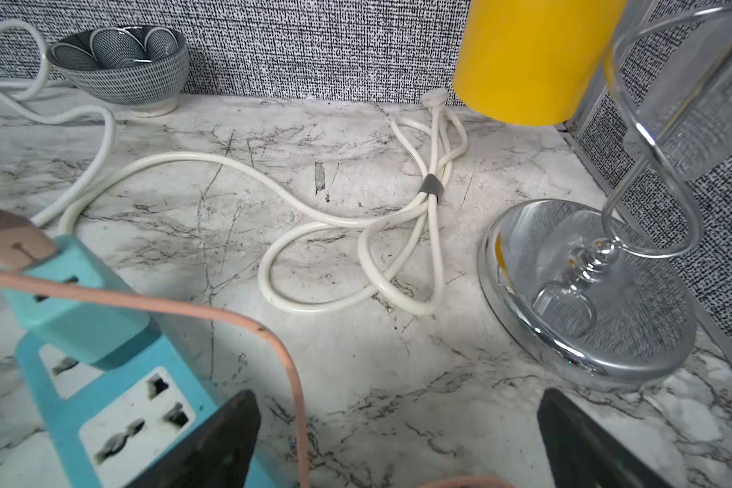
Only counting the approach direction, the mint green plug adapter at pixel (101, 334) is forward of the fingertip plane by 2.8 centimeters.
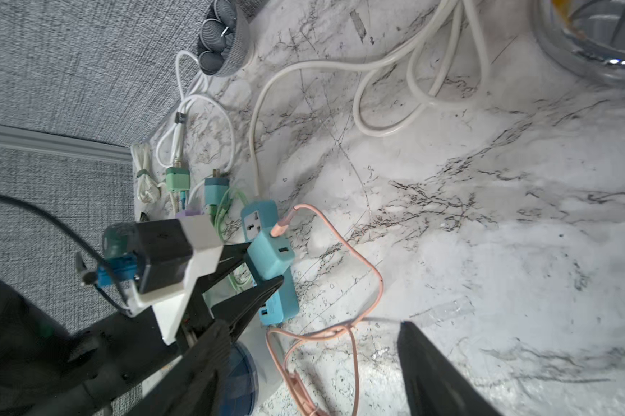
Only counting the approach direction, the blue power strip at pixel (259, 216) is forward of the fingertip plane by 23.4 centimeters.
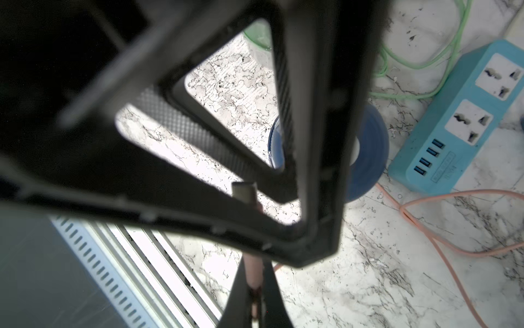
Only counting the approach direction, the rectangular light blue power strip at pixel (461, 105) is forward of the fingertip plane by 13.2 centimeters.
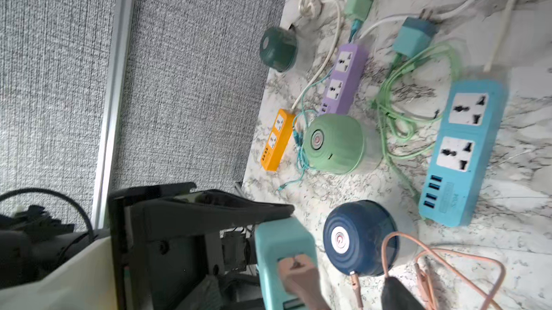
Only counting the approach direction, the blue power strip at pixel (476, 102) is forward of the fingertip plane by 20.4 centimeters.
